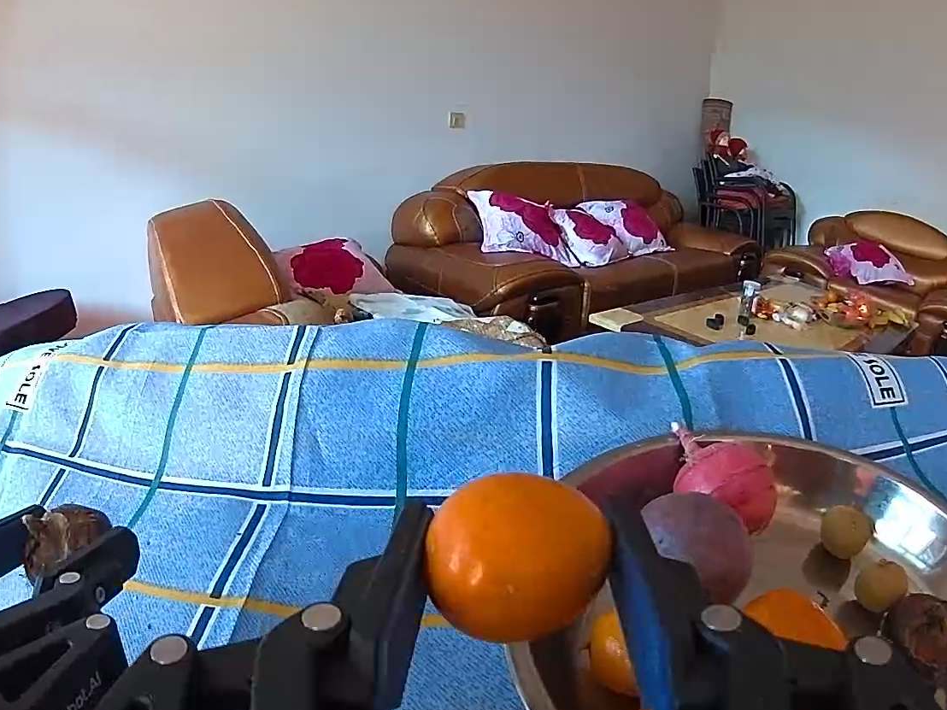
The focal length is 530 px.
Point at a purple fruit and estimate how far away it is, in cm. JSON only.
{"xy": [692, 527], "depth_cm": 18.5}
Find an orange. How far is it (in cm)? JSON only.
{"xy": [517, 547], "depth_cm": 9.4}
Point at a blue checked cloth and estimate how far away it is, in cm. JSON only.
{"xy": [261, 458], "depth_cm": 27.6}
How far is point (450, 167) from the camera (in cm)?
267.8
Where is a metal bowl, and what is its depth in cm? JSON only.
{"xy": [550, 682], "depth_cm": 14.5}
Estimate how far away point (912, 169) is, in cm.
277.5
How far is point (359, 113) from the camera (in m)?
2.264
